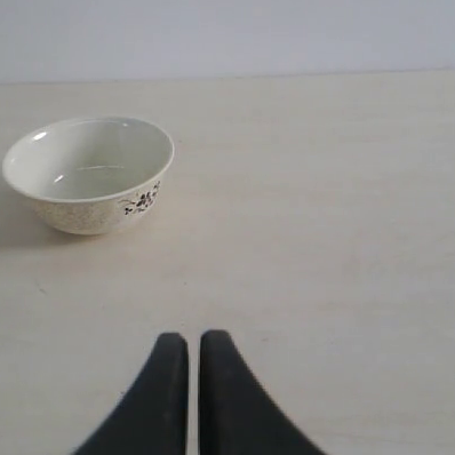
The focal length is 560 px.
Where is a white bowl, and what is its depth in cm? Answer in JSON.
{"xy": [89, 175], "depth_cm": 47.1}
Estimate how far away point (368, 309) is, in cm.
35.9
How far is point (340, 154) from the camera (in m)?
0.519
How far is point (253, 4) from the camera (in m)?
0.622
